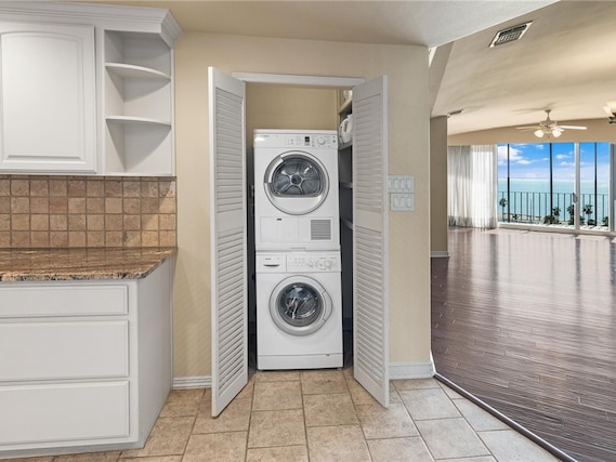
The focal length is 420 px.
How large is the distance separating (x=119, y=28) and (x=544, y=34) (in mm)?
3819

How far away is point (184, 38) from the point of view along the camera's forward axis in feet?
9.06

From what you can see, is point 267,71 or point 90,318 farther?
point 267,71

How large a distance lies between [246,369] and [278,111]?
2317 mm

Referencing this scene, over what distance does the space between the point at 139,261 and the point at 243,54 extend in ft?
5.02

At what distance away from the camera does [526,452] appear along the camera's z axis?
210 centimetres

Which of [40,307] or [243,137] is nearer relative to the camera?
[40,307]

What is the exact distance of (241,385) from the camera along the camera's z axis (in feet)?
9.33

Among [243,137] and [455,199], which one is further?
[455,199]

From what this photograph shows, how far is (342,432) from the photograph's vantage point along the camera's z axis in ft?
7.55

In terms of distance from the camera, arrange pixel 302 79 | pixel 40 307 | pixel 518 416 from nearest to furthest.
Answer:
pixel 40 307 < pixel 518 416 < pixel 302 79

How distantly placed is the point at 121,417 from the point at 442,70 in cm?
469

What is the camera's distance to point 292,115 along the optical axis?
3.95 metres

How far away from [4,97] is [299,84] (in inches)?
68.6

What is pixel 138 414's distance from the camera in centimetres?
209

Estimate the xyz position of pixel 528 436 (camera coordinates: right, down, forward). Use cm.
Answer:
(117, 109, 222)

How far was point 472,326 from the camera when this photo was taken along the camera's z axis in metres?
4.03

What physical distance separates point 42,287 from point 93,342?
351 mm

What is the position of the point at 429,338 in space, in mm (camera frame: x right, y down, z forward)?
(887, 784, 3079)

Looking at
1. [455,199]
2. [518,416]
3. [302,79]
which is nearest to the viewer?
[518,416]

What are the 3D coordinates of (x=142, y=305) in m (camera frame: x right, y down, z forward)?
(-0.85, 0.38, 2.15)

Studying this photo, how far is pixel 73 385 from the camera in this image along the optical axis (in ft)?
6.70

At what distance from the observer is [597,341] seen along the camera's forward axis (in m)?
3.58
